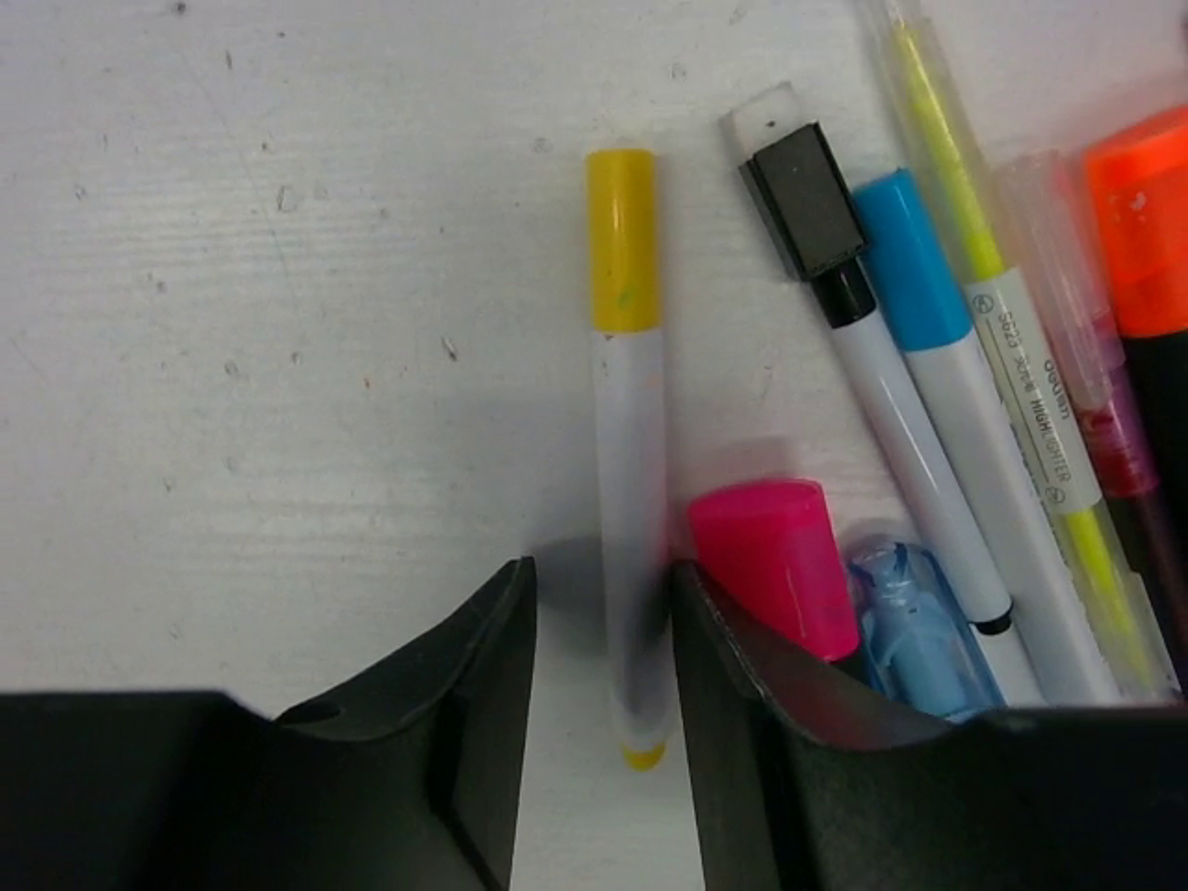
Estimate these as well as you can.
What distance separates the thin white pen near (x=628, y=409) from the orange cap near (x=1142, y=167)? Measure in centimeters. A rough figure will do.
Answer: 9
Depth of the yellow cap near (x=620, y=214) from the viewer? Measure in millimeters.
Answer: 120
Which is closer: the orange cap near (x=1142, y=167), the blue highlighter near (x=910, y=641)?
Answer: orange cap
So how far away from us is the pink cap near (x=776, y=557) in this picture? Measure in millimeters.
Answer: 131
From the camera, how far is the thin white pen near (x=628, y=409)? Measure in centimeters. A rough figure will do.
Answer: 13
